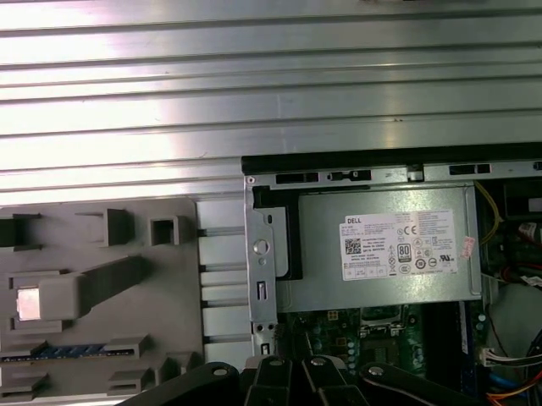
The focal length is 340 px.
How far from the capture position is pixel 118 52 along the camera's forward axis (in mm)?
383

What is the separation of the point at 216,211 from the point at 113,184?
12.2 cm

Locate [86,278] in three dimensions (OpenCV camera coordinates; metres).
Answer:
(-0.134, 0.052, 0.243)

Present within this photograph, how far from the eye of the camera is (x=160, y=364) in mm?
338

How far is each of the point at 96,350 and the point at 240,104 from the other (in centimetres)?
30.8

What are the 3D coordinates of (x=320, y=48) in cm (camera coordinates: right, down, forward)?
(5.9, -18.4, 38.7)

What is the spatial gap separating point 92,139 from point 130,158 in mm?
49

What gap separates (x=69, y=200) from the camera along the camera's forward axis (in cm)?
37.8

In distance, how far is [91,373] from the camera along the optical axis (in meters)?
0.363

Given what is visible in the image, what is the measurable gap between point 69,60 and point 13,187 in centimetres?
15.8

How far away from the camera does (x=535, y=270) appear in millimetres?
327

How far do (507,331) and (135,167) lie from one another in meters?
0.460

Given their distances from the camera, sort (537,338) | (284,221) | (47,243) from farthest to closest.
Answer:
(47,243)
(537,338)
(284,221)

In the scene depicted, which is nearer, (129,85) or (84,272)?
(84,272)

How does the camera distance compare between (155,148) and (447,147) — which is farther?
(155,148)

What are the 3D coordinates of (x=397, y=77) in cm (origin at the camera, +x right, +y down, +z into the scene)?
(14.9, -15.2, 38.8)

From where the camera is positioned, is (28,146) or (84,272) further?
(28,146)

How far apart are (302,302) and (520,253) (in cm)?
29.1

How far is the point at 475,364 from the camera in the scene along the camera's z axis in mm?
329

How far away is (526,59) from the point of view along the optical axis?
0.391 metres

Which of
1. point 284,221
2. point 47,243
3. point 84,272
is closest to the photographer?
point 284,221

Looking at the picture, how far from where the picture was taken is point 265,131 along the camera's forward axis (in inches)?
15.07

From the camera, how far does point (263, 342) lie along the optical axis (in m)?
0.204
